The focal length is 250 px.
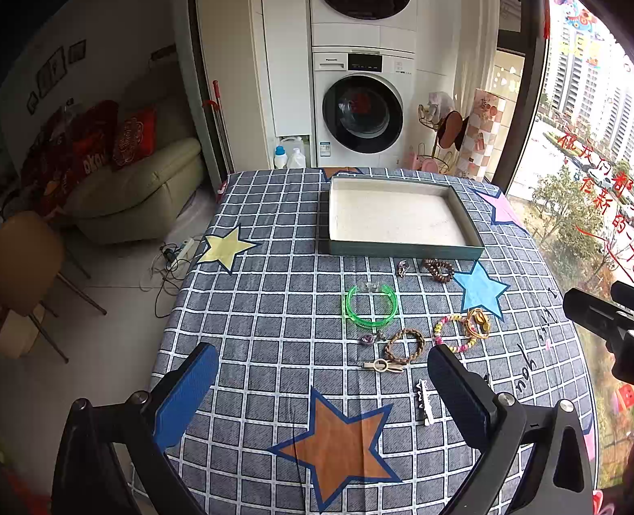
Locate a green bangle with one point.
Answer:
[370, 306]

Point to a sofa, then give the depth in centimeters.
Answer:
(133,191), 93.0 centimeters

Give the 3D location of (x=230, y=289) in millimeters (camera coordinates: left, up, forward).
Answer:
(144, -52, 395)

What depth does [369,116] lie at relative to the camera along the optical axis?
1.264 meters

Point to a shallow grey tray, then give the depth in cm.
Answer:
(404,250), 40.9 cm

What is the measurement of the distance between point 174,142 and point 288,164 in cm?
70.4

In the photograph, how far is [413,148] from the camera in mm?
1516

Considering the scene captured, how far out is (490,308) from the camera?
34.3cm

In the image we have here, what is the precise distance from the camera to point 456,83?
1087mm

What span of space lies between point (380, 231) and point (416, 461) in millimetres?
391

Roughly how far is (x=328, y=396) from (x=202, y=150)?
1.455 metres

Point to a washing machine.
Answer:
(361, 114)

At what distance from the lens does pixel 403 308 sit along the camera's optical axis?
35.6cm

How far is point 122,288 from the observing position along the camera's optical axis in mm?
1082

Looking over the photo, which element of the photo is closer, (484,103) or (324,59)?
(484,103)

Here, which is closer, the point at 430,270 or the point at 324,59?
the point at 430,270

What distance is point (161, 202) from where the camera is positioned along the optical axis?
40.13 inches

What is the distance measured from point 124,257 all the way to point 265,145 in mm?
1099

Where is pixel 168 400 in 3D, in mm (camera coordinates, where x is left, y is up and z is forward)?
(51, -48, 64)

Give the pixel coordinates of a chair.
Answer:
[24, 255]

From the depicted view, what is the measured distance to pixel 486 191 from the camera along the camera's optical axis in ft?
1.892

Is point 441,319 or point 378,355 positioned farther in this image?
point 441,319

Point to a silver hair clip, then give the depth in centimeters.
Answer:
(425, 401), 25.8 centimeters
